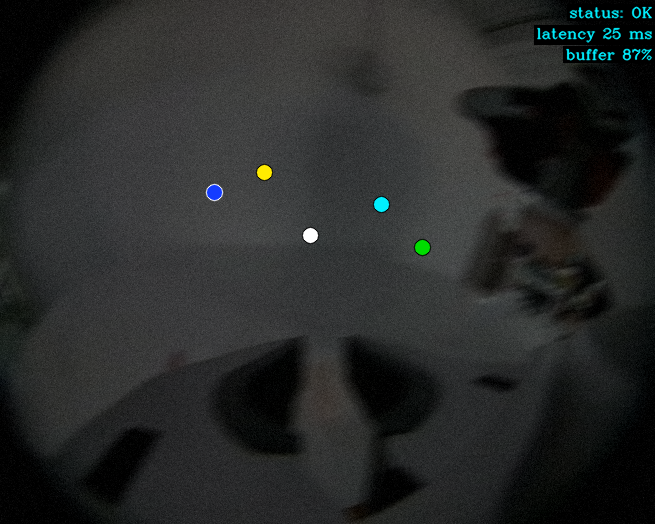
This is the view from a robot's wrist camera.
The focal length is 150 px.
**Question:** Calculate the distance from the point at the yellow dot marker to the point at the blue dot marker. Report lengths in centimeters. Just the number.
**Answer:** 16.2

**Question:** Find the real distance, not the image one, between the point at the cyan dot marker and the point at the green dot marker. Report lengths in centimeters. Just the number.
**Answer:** 32.7

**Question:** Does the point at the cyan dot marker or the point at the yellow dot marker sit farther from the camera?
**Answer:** point at the cyan dot marker

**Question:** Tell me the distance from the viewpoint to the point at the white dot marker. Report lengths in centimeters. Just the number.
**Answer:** 51.2

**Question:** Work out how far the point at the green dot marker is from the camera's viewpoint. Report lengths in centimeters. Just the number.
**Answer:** 66.5

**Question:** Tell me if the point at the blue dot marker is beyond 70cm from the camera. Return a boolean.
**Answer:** false

